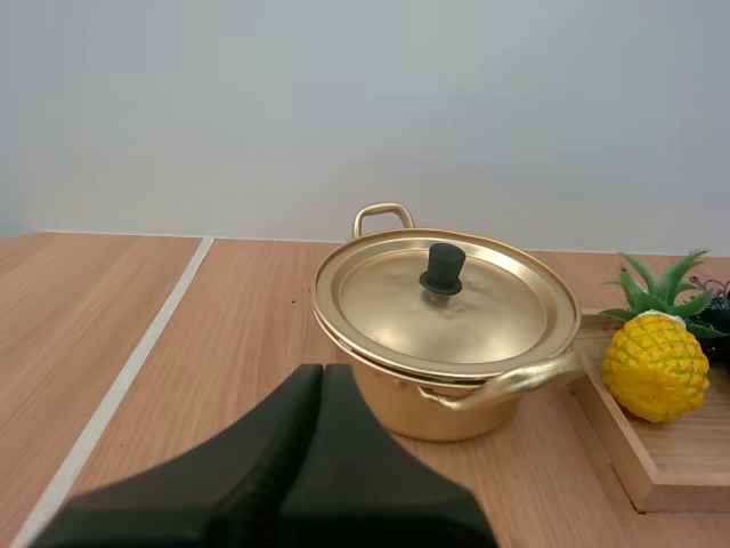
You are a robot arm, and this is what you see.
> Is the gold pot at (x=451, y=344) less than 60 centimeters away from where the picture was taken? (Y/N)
Y.
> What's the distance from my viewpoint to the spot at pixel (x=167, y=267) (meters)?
0.428 meters.
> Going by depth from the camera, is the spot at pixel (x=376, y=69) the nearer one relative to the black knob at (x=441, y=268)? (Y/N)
N.
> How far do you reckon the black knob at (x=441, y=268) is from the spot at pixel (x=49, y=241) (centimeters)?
42.4 centimeters.
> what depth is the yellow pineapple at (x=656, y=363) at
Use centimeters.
25.8 centimeters.
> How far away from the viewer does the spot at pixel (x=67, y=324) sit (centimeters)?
34.8 centimeters.
